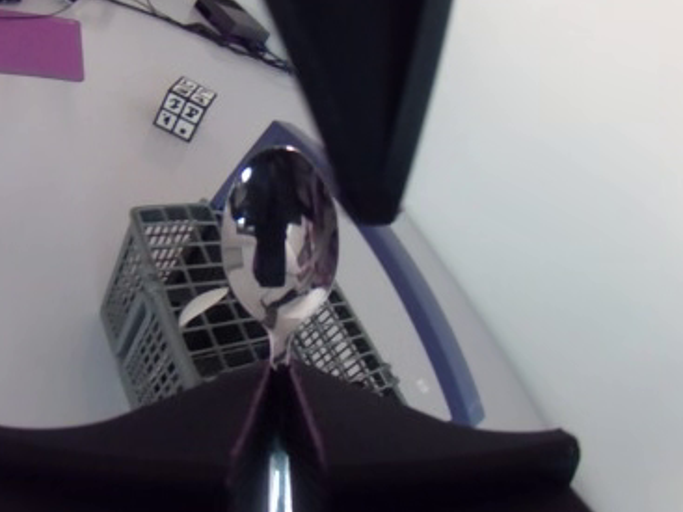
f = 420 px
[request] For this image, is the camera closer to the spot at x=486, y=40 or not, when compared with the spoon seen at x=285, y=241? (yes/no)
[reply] no
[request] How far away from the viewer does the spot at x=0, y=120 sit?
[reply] 355 millimeters
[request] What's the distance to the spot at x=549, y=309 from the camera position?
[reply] 665 millimeters
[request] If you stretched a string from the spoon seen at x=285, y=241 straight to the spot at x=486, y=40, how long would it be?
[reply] 774 millimeters
